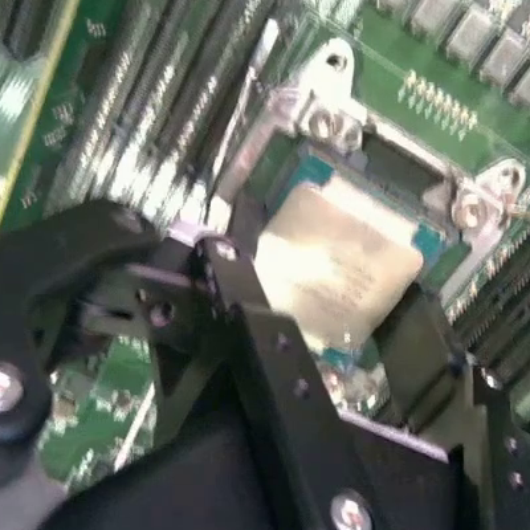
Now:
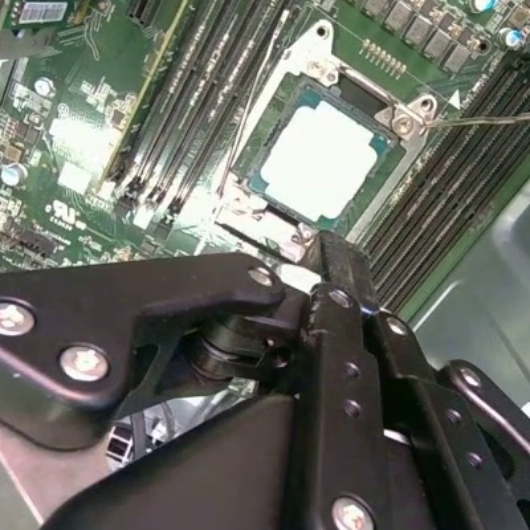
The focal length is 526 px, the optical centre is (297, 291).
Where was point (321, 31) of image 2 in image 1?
[333, 60]
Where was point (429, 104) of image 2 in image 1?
[512, 174]
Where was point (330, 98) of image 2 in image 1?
[349, 172]
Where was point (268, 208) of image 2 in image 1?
hidden
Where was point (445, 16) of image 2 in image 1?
out of view
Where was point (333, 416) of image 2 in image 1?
on the gripper
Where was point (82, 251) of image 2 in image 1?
out of view
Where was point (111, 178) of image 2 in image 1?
out of view
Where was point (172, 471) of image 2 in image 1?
on the gripper
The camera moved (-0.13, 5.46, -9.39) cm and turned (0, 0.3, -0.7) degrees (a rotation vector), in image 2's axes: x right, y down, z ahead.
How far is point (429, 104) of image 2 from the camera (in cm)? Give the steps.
Match in image 1: (512, 174)
Lens distortion: small
Corrected for the turn = (512, 174) rotated by (0, -0.3, 0.7) degrees = (510, 177)
Shift in x = 510 - 429 = 81 px
Pixels from centre = 510 - 297 = 213 px
Depth = (focal length * move right - pixels from centre * move ahead) / shift = (526 * (-0.13) - 213 * (-9.39)) / 81 = (-68.38 - (-2000.07)) / 81 = 1931.69 / 81 = 23.8 cm
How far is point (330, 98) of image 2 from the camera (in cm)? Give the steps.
Match in image 1: (349, 172)
Lens distortion: small
Corrected for the turn = (349, 172) rotated by (0, -0.3, 0.7) degrees = (348, 173)
Shift in y = 173 - 98 = 75 px
Pixels from centre = 173 - 291 = -118 px
Depth = (focal length * move down - pixels from centre * move ahead) / shift = (526 * 5.46 - (-118) * (-9.39)) / 75 = (2871.96 - 1108.02) / 75 = 1763.94 / 75 = 23.5 cm
